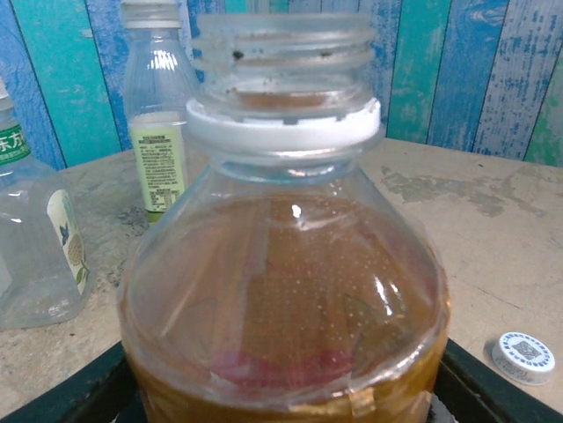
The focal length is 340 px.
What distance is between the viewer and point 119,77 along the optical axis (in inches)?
21.99

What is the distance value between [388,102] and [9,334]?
0.661 meters

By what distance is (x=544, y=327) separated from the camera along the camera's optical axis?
0.236 metres

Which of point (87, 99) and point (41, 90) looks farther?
point (87, 99)

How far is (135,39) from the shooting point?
243mm

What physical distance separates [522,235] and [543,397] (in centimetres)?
19.3

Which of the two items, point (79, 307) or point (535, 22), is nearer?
point (79, 307)

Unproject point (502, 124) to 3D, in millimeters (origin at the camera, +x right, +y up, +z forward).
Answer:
(371, 147, 574)

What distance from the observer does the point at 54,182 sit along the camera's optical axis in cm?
22.7

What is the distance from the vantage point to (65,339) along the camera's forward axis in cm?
22.9

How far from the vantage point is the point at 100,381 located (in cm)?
5.9

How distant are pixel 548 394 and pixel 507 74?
1.705ft

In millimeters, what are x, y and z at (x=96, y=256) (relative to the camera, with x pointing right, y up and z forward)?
(-172, -40, 313)

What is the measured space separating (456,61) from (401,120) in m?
0.136

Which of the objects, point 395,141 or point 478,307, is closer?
point 478,307

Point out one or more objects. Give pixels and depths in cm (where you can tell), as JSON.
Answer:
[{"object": "greenish label", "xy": [160, 167], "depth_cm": 27.0}, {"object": "green neck band", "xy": [12, 144]}, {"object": "loose white cap", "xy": [523, 358], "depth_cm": 20.1}]

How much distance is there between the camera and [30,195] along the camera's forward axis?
20.7 cm

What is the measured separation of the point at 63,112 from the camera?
0.504 meters
